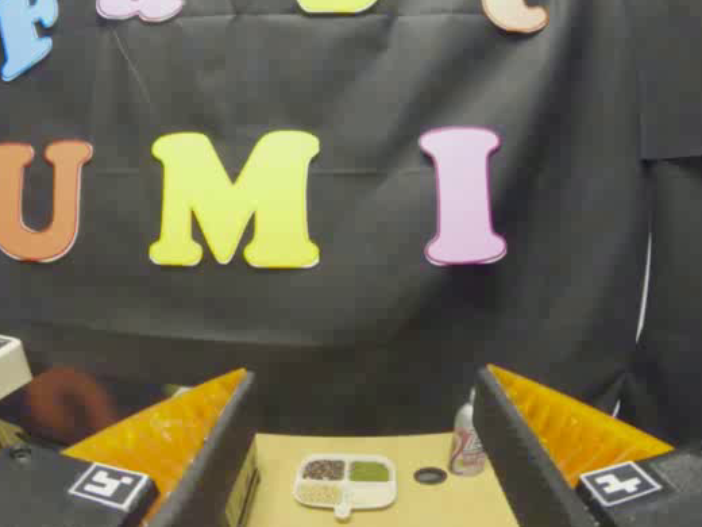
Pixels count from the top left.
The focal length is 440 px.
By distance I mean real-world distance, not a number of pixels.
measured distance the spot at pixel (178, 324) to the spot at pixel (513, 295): 0.67 metres
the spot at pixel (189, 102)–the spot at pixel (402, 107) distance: 0.43 metres
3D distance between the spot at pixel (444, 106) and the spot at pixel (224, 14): 0.53 metres
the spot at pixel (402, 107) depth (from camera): 0.78 metres
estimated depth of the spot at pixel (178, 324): 0.82 metres
